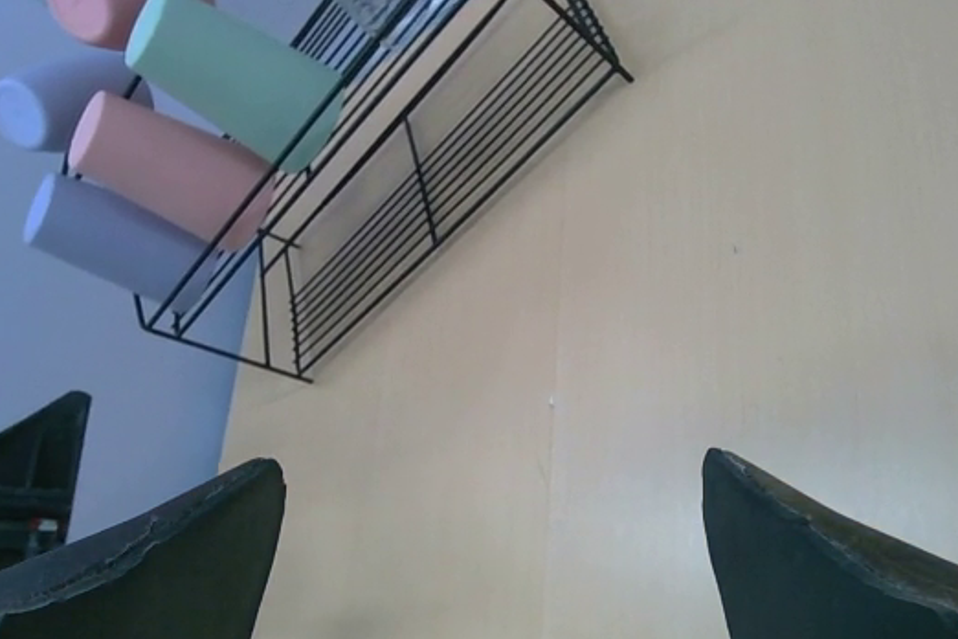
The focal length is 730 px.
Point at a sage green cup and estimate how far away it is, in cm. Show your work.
Pixel: (257, 89)
Endpoints: (202, 116), (251, 26)
Size in pixels = √((251 − 202)² + (116 − 26)²) = 102 px
True size ≈ 7.1 cm
Depth = focal length × true size ÷ size in pixels = 730 × 7.1 ÷ 102 = 50.8 cm
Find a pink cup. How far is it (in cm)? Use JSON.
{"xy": [178, 171], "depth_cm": 52.9}
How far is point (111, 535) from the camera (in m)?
0.10
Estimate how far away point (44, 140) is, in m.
0.55
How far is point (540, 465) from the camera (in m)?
0.49
